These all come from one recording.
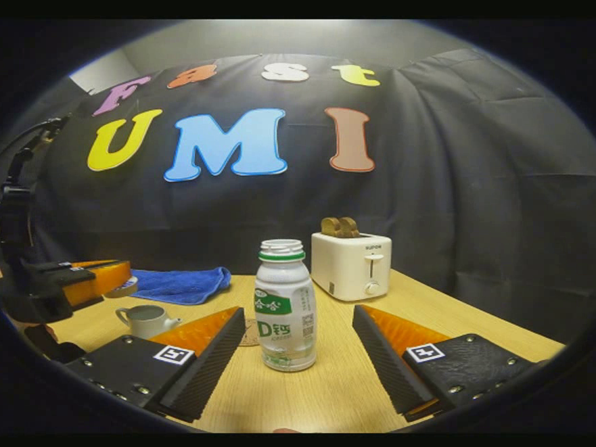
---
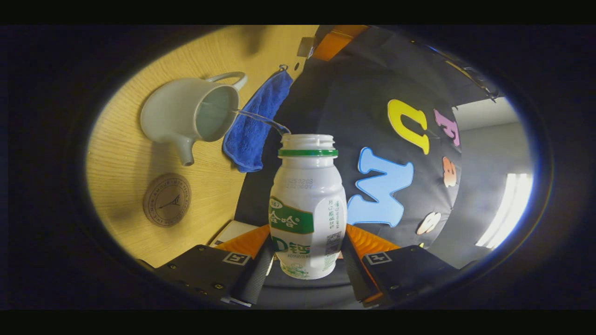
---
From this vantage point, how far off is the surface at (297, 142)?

3.5 in

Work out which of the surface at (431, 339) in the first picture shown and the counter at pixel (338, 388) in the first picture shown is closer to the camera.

the surface at (431, 339) in the first picture shown

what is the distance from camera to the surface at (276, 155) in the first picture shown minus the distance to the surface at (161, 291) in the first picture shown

7.0 in

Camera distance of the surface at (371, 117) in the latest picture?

18.3 in

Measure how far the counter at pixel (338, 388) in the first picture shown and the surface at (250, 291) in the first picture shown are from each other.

13.6 in

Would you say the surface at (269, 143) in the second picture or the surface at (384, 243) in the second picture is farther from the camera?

the surface at (269, 143) in the second picture

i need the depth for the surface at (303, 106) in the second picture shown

18.5 in

